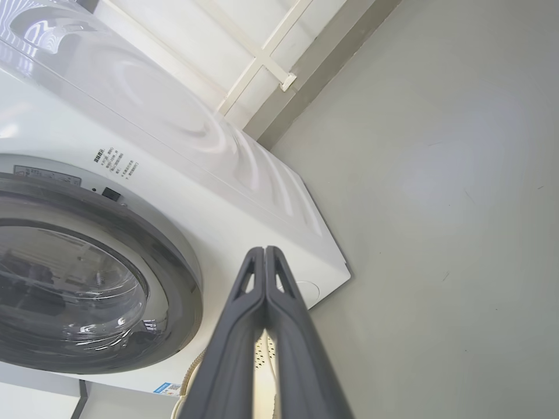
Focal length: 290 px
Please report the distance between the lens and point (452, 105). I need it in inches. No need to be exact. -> 23 in
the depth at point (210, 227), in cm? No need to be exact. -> 41 cm
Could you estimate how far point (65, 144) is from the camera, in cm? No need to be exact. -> 30 cm
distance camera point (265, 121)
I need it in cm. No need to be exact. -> 108 cm
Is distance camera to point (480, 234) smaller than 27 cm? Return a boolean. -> false
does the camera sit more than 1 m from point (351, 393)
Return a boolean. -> false
